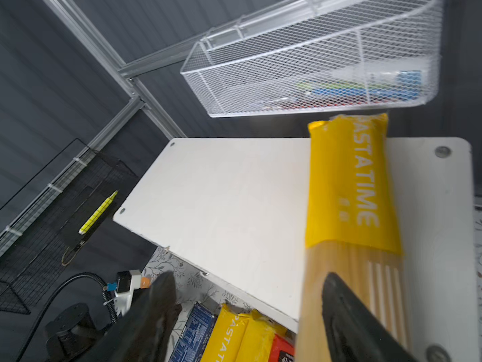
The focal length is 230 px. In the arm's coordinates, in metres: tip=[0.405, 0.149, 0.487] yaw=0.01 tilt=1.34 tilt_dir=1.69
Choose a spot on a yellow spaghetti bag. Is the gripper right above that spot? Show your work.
Yellow spaghetti bag: pixel (352, 228)
Going straight down, the gripper lands at: (312, 341)
Offset right in the image ≈ 0.046 m
Offset up in the image ≈ 0.063 m
Image right, in the arm's axes = (cos(yaw), sin(yaw)) = (cos(0.01), sin(0.01)) = (1.000, 0.010)
Image up, in the arm's axes = (-sin(yaw), cos(yaw)) = (-0.010, 1.000)
Move = offset right * image right + offset up * image up = 0.046 * (1.000, 0.010) + 0.063 * (-0.010, 1.000) = (0.045, 0.063) m
Goal = tip + move = (0.405, 0.149) + (0.045, 0.063) = (0.450, 0.212) m
Distance to move = sqrt(0.045^2 + 0.063^2) = 0.077 m
Lined up (within 0.02 m)? 0.077 >= 0.02, so no
